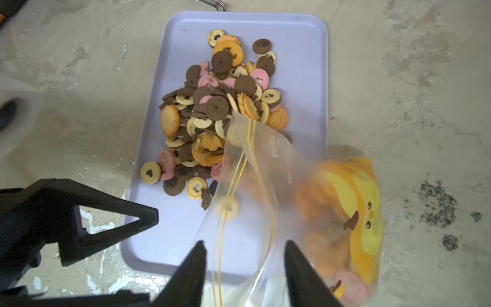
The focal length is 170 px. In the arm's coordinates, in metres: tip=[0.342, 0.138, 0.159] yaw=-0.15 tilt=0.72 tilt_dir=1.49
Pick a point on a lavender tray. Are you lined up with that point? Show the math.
Lavender tray: pixel (305, 53)
Where the gripper would land if lowered straight down: (251, 221)
Gap right in the image ≈ 0.088 m
Gap up in the image ≈ 0.240 m
Image right, in the arm's axes = (cos(yaw), sin(yaw)) = (cos(-0.15), sin(-0.15)) = (0.989, -0.149)
Image up, in the arm's axes = (-sin(yaw), cos(yaw)) = (0.149, 0.989)
Move = gap right × image right + gap up × image up = 0.088 × (0.989, -0.149) + 0.240 × (0.149, 0.989) = (0.123, 0.224) m
Target = tip + move = (0.342, 0.138) + (0.123, 0.224) = (0.465, 0.362) m
Distance to move = √(0.123² + 0.224²) = 0.256 m
Lined up (within 0.02 m)? 0.256 ≥ 0.02, so no
